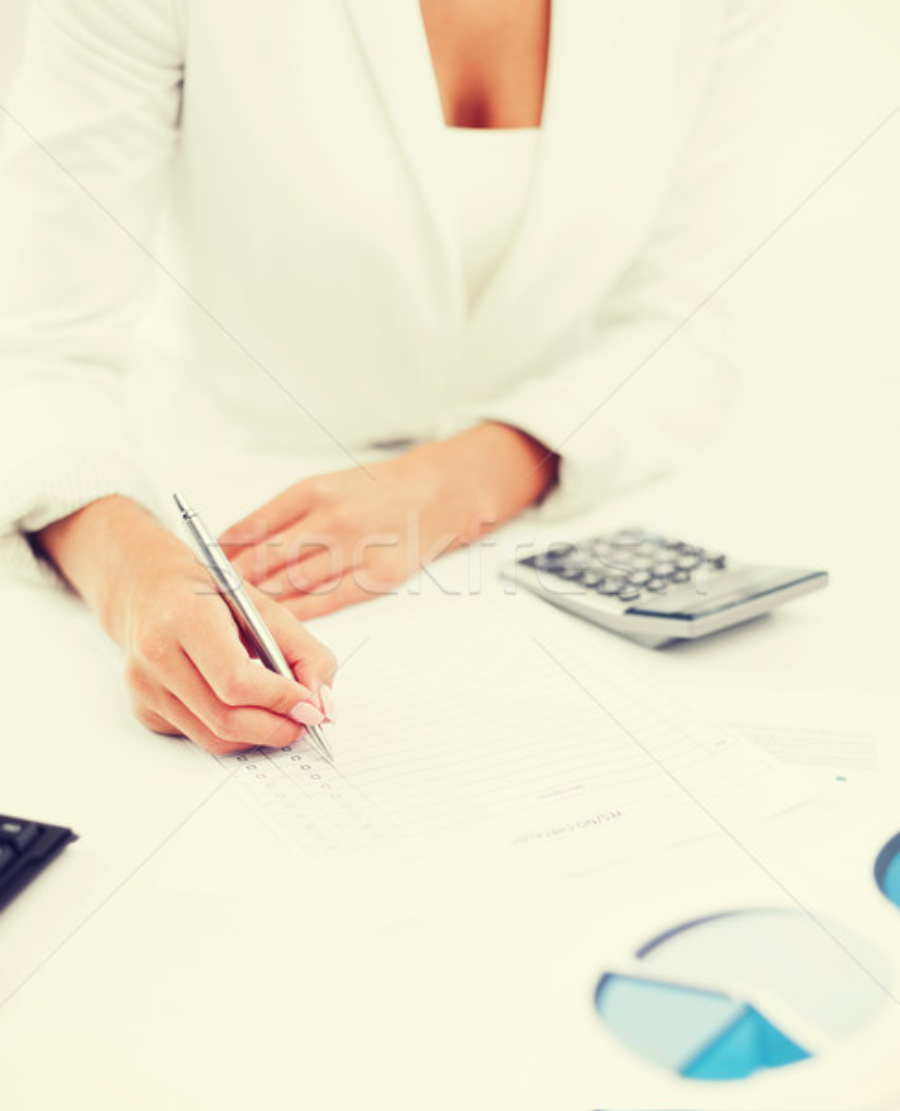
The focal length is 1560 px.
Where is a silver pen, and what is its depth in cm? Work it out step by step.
Pixel: (243, 608)
Edge pixels: (176, 495), (334, 761)
Apparent size = √((334 - 176)² + (761 - 495)²) = 309 px
Physical size ≈ 12.6 cm
Depth = focal length · physical size / apparent size = 1560 · 12.6 / 309 = 63.6 cm
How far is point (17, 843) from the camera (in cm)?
56.4
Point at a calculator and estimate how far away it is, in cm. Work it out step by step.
Pixel: (658, 584)
Edge pixels: (502, 573), (821, 587)
Apparent size = √((821 - 502)² + (587 - 573)²) = 319 px
Physical size ≈ 15.1 cm
Depth = focal length · physical size / apparent size = 1560 · 15.1 / 319 = 73.8 cm
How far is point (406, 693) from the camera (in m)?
0.677
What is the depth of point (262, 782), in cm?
61.6
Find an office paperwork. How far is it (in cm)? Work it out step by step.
Pixel: (499, 752)
Edge pixels: (226, 758), (793, 780)
Apparent size = √((793 - 226)² + (780 - 758)²) = 567 px
Physical size ≈ 22.7 cm
Depth = focal length · physical size / apparent size = 1560 · 22.7 / 567 = 62.5 cm
